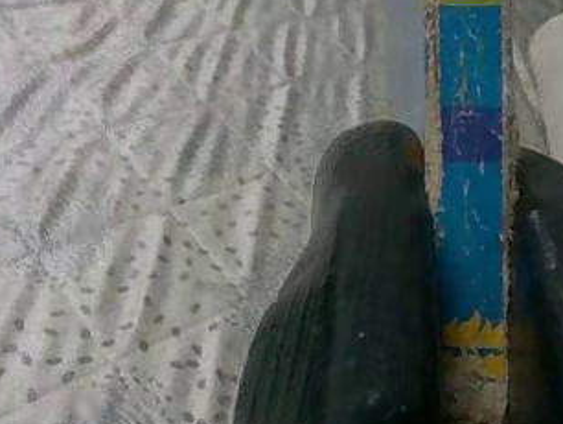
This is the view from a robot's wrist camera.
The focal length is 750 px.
- how far is the surface at (21,21) from the surface at (541,93) in real life
Options: 11.5 inches | 20.5 inches
- 20.5 inches
- If you measured from the camera, would the surface at (506,325) or the surface at (61,137) be closer?
Options: the surface at (506,325) | the surface at (61,137)
- the surface at (506,325)
- please estimate depth for the surface at (407,144)
Options: 3.4 inches | 5.3 inches
- 3.4 inches
- Which one is closer to the lens, the surface at (114,402) or the surface at (376,332), in this image?
Options: the surface at (376,332) | the surface at (114,402)
- the surface at (376,332)
- Give the depth of the surface at (541,93) relative to the camera.
Options: 15.3 inches | 7.7 inches | 59.2 inches | 30.1 inches
- 30.1 inches
- Say whether the surface at (21,21) is located less than 39 inches from the camera that shot this.
Options: No | Yes
- Yes
